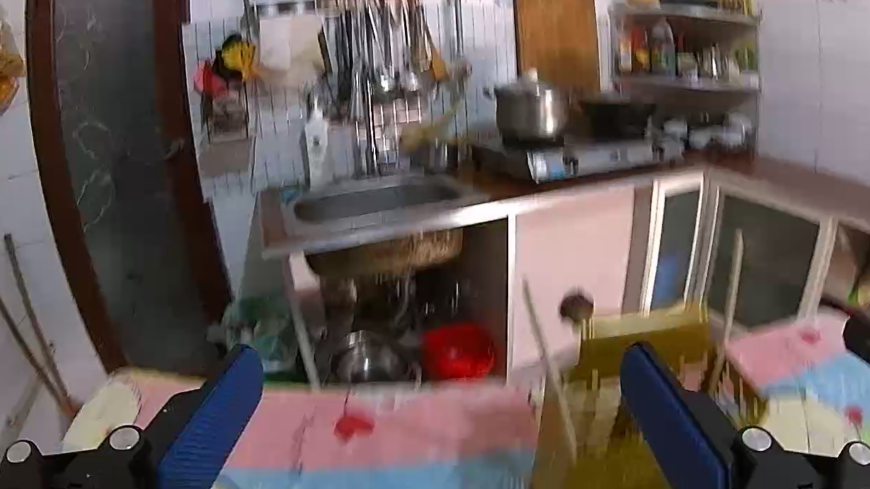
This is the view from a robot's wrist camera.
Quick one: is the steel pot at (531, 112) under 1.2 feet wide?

Yes

